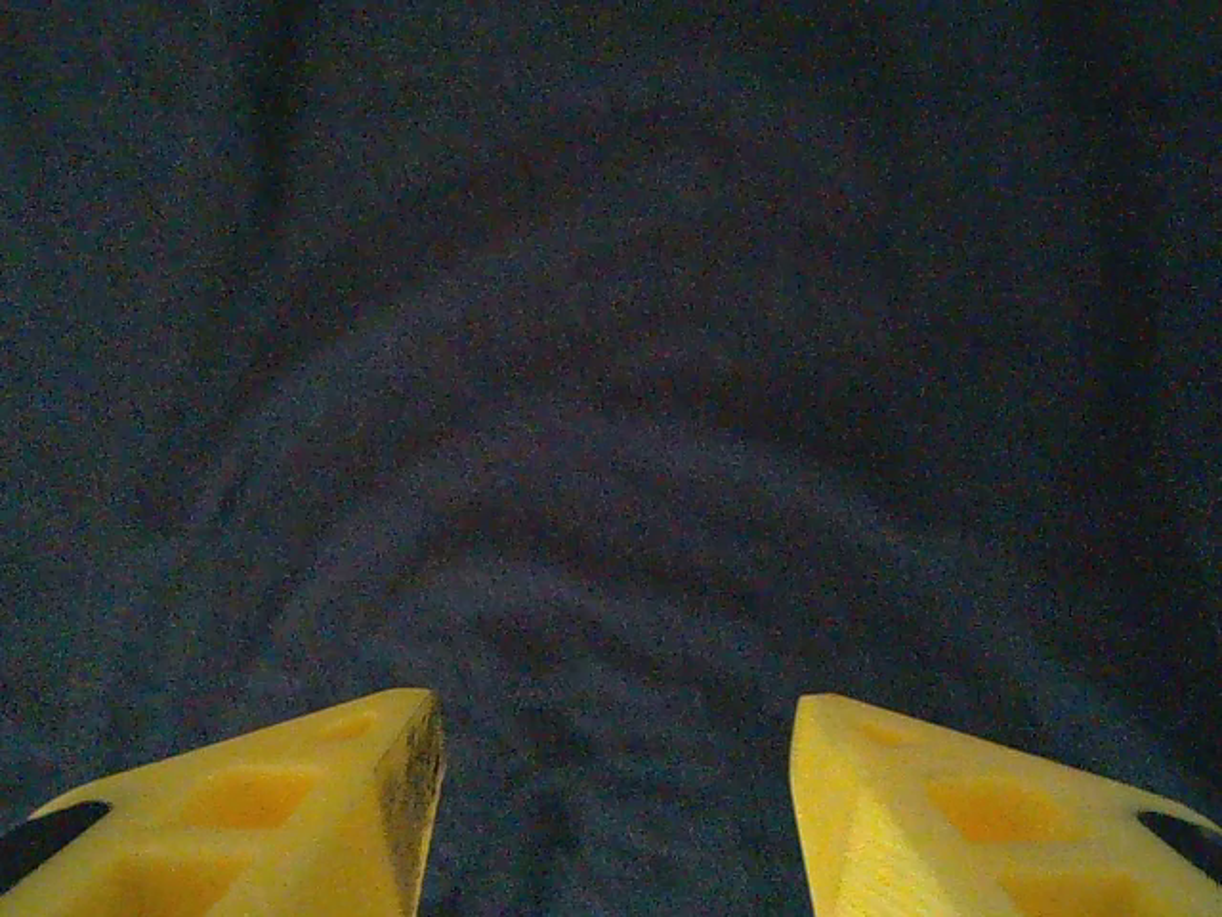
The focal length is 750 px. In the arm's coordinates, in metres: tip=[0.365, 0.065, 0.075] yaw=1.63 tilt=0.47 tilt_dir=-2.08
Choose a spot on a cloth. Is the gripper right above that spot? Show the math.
Cloth: at (617, 377)
Where the gripper would land: (735, 570)
Gap right in the picture ≈ -0.025 m
Gap up in the picture ≈ 0.037 m
Picture right, in the arm's axes = (cos(yaw), sin(yaw)) = (cos(1.63), sin(1.63)) = (-0.059, 0.998)
Picture up, in the arm's axes = (-sin(yaw), cos(yaw)) = (-0.998, -0.059)
Move = gap right × picture right + gap up × picture up = -0.025 × (-0.059, 0.998) + 0.037 × (-0.998, -0.059) = (-0.035, -0.027) m
Target = tip + move = (0.365, 0.065) + (-0.035, -0.027) = (0.330, 0.038) m
Length of the move = √((-0.035)² + (-0.027)²) = 0.044 m
Lined up (within 0.02 m)? 0.044 ≥ 0.02, so no
